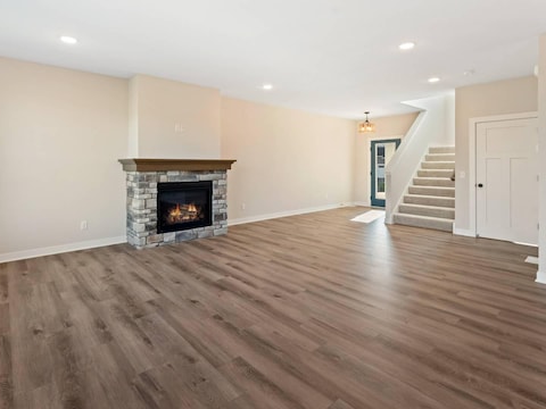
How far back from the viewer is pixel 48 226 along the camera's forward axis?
4582mm

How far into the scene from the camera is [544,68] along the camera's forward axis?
3751mm

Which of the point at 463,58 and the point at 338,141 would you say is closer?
the point at 463,58

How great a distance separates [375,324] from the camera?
8.88 feet

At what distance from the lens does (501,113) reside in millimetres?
5656

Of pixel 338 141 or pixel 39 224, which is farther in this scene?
pixel 338 141

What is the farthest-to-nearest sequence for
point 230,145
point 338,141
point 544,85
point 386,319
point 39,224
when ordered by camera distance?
point 338,141 > point 230,145 > point 39,224 > point 544,85 > point 386,319

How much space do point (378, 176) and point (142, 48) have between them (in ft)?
26.0

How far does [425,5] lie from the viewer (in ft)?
9.94

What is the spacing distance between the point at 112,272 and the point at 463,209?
5972 millimetres

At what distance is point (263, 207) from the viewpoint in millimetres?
7713

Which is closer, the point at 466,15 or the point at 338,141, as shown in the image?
the point at 466,15

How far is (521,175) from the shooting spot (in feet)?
18.3

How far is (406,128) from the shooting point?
30.2ft

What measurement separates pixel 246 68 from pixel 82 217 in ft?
11.1

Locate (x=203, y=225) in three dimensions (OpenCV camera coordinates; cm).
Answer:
(-129, 39, 589)

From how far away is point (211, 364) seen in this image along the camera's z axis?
211 cm

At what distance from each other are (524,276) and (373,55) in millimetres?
3238

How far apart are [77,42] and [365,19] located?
3260mm

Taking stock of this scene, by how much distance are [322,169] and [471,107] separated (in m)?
4.03

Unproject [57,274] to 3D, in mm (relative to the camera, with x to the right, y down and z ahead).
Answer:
(-2600, 843, 3779)

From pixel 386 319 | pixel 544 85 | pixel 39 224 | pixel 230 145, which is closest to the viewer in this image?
pixel 386 319

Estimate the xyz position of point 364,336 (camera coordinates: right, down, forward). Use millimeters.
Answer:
(685, 1002, 2509)
